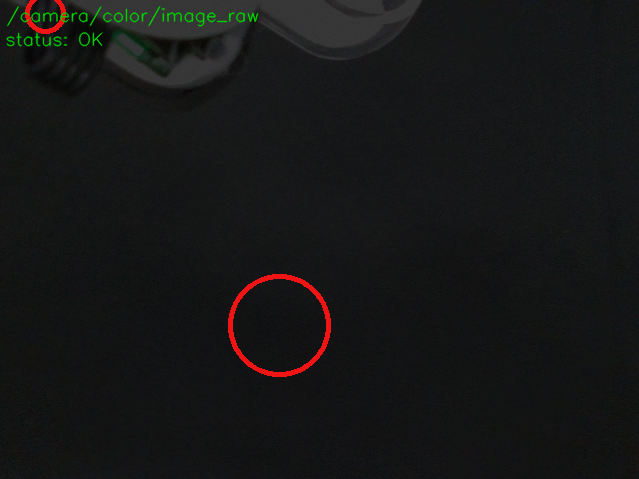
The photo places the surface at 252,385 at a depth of 17.1 cm.
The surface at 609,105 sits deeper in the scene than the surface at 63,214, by 8.1 cm.
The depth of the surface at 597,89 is 25.9 cm.
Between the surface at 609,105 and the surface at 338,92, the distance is 12.0 cm.
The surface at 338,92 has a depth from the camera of 22.1 cm.
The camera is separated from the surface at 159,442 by 15.9 cm.
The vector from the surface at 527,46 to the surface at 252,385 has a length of 18.4 cm.
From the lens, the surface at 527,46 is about 25.8 cm away.
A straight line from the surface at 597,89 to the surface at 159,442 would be 22.0 cm long.
